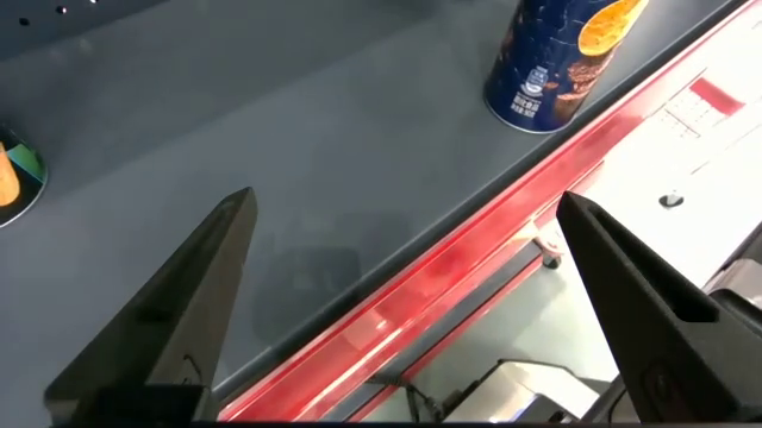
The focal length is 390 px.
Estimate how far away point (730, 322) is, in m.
0.081
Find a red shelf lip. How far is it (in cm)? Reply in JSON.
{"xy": [313, 381], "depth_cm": 20.0}
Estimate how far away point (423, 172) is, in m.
0.242
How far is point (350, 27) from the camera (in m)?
0.305
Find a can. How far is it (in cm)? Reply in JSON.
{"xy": [564, 36], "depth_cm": 20.8}
